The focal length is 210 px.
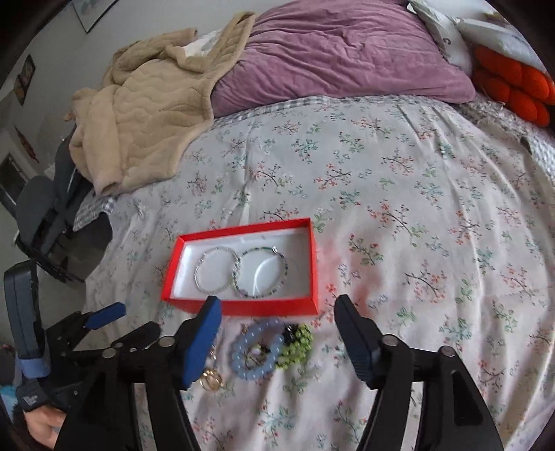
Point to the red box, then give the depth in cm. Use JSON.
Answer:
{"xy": [242, 305], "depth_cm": 21.1}

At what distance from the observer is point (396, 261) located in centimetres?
22.5

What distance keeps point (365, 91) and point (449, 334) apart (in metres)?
0.56

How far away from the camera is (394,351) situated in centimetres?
6.4

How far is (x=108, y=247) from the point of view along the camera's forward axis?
53.0cm

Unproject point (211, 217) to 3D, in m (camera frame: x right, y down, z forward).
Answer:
(-0.114, -0.046, 0.349)

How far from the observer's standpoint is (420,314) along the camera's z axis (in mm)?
183

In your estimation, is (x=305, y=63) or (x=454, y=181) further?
(x=305, y=63)

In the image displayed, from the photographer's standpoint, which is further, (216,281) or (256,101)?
(256,101)

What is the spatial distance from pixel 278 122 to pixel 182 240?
0.995 ft

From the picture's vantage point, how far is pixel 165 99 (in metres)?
0.53

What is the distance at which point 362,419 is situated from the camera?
0.14 meters

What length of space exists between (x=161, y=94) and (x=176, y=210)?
1.720 feet

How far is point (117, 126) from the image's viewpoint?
0.52 metres

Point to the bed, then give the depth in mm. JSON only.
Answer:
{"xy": [415, 207], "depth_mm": 248}

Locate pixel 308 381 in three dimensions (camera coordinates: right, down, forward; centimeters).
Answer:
(3.1, 14.1, 18.7)

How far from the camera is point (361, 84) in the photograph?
407mm

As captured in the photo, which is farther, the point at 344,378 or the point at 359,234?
the point at 359,234

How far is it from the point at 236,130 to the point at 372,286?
41.6cm
